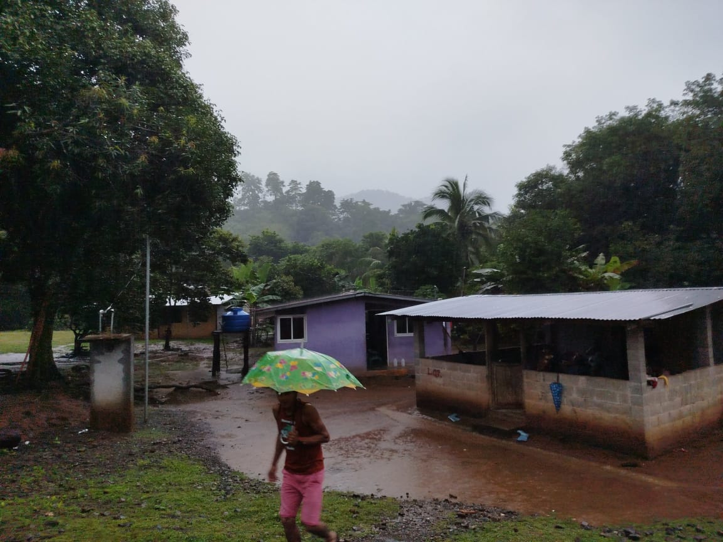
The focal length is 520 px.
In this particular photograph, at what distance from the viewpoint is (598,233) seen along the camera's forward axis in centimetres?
2480

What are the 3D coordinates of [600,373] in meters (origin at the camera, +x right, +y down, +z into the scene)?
(4.81, 2.06, 10.44)

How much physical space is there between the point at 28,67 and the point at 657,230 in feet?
78.7

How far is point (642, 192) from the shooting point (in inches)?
932

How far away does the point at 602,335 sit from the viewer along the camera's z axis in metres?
12.8

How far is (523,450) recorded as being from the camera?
30.7 feet

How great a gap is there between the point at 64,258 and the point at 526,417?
445 inches

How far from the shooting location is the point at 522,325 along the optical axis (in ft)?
34.6

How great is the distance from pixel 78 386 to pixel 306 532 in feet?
38.4

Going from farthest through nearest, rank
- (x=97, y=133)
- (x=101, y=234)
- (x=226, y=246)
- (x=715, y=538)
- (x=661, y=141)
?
(x=226, y=246) → (x=661, y=141) → (x=101, y=234) → (x=97, y=133) → (x=715, y=538)

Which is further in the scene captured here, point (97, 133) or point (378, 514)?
point (97, 133)

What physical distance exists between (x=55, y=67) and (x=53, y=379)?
8563 millimetres

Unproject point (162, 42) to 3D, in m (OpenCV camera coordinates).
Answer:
(-5.58, -6.38, 14.55)

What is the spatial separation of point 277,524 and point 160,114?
414 inches

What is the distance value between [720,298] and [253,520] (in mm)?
8526

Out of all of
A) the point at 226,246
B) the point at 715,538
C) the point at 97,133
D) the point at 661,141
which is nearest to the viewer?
the point at 715,538

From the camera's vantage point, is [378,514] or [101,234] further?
[101,234]

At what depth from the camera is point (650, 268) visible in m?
20.8

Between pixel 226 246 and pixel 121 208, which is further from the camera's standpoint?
pixel 226 246

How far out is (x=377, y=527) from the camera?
5438 mm

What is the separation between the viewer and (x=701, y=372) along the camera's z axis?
953 centimetres

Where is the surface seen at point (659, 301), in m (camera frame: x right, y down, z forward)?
(5.34, 0.54, 9.30)

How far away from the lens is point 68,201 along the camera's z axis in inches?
481
